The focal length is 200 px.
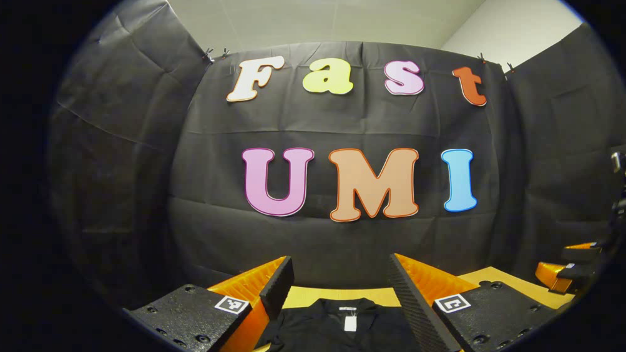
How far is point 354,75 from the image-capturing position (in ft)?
2.507

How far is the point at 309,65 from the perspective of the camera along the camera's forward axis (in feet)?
2.706

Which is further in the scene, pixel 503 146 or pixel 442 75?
pixel 442 75

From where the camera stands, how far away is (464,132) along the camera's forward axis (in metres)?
0.614

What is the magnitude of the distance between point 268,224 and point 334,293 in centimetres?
39.0

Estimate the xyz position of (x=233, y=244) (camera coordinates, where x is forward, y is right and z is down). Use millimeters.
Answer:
(718, -329, 319)

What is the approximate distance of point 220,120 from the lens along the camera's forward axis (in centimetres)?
84.5

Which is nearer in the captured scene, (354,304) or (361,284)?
(354,304)

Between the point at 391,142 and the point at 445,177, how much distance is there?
0.858ft

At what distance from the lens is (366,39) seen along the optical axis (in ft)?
6.018

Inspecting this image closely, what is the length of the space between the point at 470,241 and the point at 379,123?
2.146ft

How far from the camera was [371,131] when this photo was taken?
702mm

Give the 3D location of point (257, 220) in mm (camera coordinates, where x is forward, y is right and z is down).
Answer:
(726, -217, 193)

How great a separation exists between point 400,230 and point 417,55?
3.121 feet

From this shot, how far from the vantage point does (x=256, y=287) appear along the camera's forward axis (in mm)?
104

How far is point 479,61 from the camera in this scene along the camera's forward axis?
637mm

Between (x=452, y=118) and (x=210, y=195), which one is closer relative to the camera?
(x=452, y=118)

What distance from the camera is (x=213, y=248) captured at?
72.2cm

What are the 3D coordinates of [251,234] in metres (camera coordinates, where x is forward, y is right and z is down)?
(0.719, -0.246, 0.259)

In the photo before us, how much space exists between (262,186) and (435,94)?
848mm

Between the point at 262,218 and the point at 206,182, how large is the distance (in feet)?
1.057
